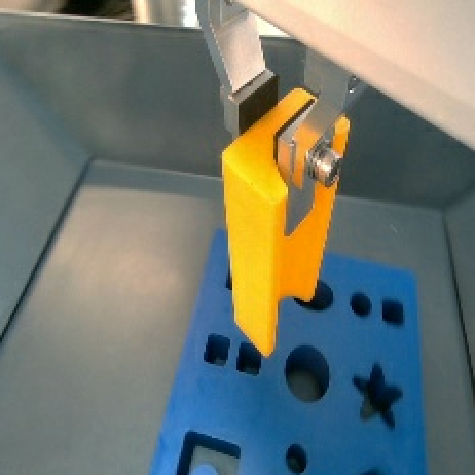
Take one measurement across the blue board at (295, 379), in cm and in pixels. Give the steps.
True size ≈ 23.3 cm
Edge pixels: (175, 379), (420, 379)
Size in the image = 420 − 175 = 245 px
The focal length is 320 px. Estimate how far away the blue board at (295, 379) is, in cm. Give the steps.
Depth = focal length × true size ÷ size in the image = 320 × 23.3 ÷ 245 = 30.4 cm
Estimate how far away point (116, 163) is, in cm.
50.1
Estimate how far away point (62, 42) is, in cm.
40.6
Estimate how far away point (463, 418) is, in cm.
33.6
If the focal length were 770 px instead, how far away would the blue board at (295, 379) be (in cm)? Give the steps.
Depth = focal length × true size ÷ size in the image = 770 × 23.3 ÷ 245 = 73.2 cm
